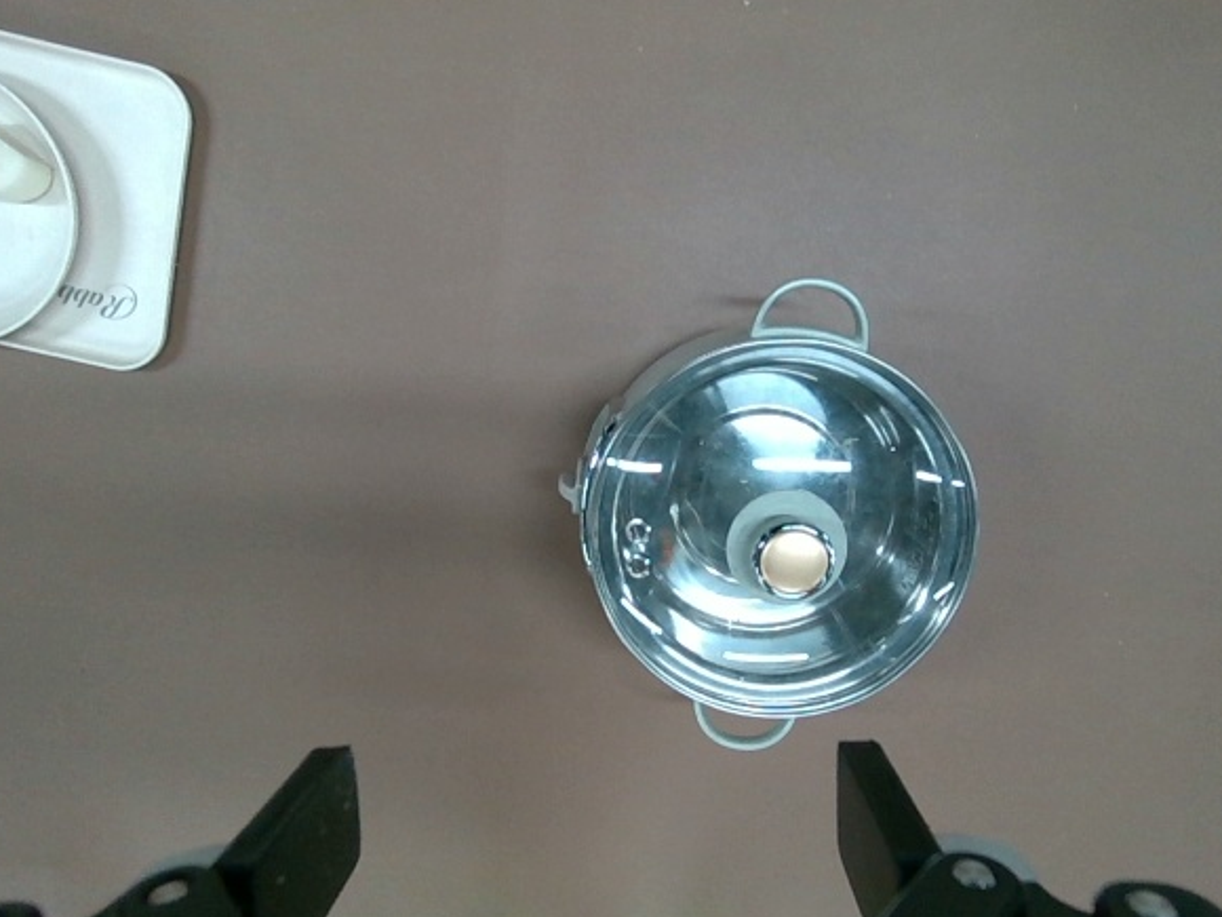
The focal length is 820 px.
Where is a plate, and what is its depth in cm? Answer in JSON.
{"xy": [22, 241], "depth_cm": 60.0}
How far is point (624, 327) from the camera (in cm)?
61.2
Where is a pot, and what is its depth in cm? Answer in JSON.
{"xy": [818, 582], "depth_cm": 45.4}
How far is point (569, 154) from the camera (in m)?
0.590
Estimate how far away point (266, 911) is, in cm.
11.4
